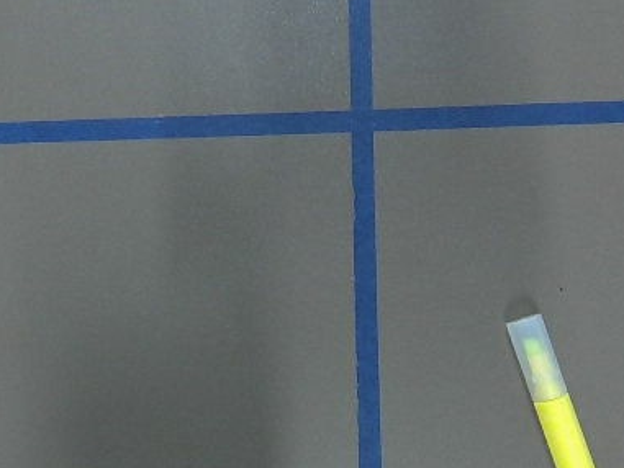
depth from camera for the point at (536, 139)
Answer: 34.2 cm
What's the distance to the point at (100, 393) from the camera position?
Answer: 34.0 cm
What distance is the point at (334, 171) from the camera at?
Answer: 34.4 cm
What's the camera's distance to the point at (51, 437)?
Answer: 33.9 cm
